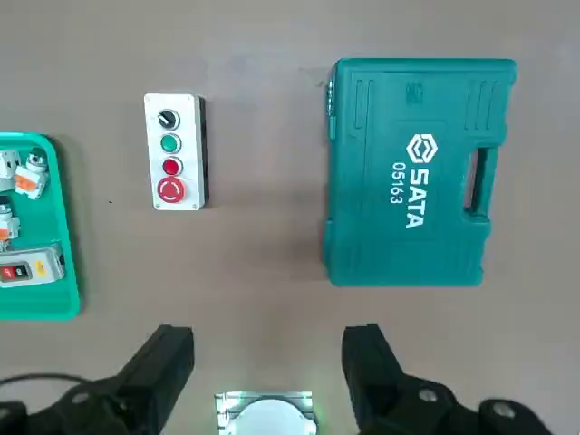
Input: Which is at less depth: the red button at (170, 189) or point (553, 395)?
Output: red button at (170, 189)
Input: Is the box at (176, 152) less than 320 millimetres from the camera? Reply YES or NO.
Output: NO
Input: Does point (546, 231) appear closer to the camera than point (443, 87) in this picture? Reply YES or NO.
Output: NO
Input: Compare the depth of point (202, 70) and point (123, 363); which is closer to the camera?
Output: point (202, 70)
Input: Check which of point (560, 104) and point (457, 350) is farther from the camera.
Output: point (457, 350)
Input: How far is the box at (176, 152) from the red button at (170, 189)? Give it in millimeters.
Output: 54
